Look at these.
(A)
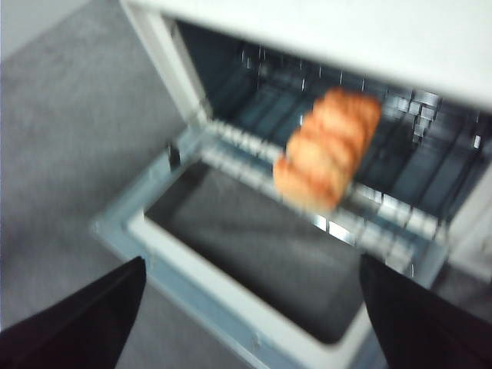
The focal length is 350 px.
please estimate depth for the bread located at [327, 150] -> Roughly 26.3 cm from the viewpoint.
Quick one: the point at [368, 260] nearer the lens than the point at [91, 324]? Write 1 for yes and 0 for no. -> 0
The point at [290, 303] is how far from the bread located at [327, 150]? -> My estimate is 14.6 cm.
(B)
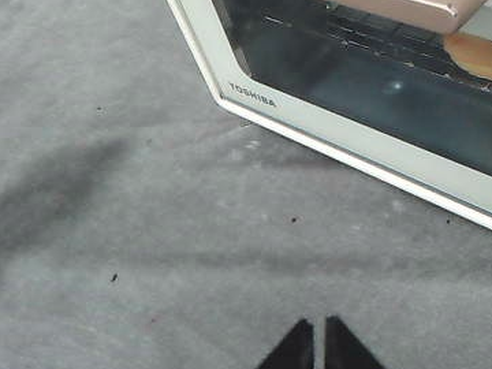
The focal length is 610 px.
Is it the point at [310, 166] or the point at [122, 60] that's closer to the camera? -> The point at [310, 166] is closest.
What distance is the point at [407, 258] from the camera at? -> Roughly 35.9 cm from the viewpoint.
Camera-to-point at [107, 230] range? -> Around 44.1 cm.
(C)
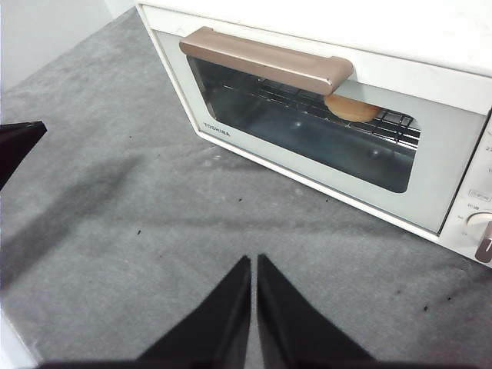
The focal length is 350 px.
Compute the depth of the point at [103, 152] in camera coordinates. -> Depth: 50.1 cm.
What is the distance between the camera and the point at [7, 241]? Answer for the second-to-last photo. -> 46.2 cm or so.
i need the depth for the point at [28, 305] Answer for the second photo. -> Maybe 42.1 cm.
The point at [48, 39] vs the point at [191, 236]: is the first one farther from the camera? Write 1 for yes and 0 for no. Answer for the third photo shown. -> 1
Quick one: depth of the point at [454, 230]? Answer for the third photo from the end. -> 24.9 cm from the camera.
